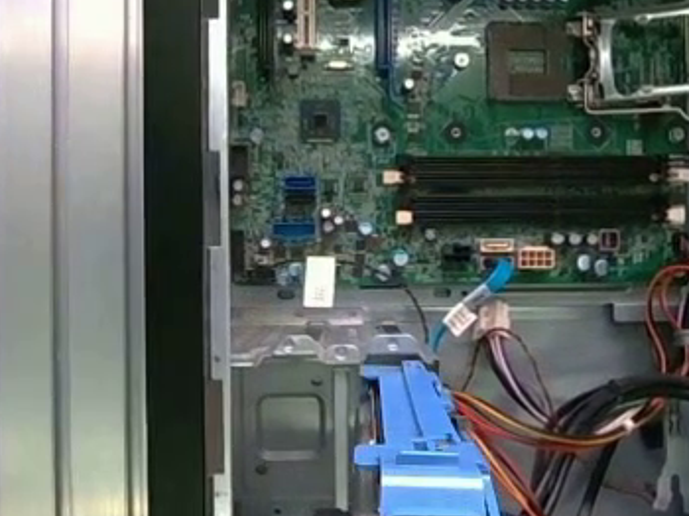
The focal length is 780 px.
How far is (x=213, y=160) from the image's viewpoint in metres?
0.261

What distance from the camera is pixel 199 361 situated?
10.09 inches

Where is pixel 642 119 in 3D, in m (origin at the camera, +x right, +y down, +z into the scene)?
(0.160, -0.074, 0.410)

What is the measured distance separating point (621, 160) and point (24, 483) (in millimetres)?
367

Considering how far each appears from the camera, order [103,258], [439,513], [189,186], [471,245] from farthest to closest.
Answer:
1. [103,258]
2. [471,245]
3. [189,186]
4. [439,513]

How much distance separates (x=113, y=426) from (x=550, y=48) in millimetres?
313

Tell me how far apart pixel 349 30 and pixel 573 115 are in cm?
12.8

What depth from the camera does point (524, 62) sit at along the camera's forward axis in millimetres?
410

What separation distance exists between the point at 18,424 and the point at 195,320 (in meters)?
0.229

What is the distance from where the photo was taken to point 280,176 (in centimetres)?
41.1

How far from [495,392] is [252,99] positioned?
203mm

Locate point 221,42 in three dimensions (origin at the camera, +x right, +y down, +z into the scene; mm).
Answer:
(-41, -73, 261)

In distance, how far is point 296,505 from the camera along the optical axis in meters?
0.426

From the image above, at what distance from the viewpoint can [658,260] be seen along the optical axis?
16.21 inches

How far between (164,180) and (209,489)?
10.3 cm

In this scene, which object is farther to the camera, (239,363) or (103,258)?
(103,258)

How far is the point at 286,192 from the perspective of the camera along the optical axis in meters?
0.406

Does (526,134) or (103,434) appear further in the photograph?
(103,434)

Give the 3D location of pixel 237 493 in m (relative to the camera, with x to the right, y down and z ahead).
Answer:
(-0.058, 0.127, 0.425)

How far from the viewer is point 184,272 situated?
25.6 cm

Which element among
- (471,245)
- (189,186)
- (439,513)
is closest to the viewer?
(439,513)

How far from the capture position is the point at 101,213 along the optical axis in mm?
430

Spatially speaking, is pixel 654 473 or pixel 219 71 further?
pixel 654 473
